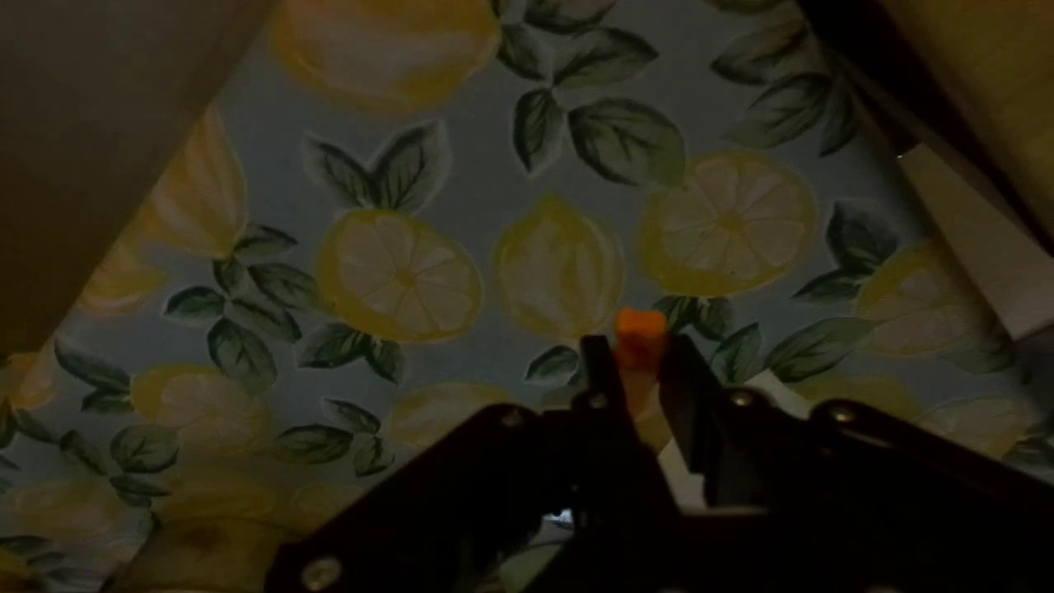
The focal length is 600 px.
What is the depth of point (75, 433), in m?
0.36
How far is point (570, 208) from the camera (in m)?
0.26
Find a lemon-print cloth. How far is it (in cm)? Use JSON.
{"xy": [470, 171], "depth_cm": 25.1}
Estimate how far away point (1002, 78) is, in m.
0.16
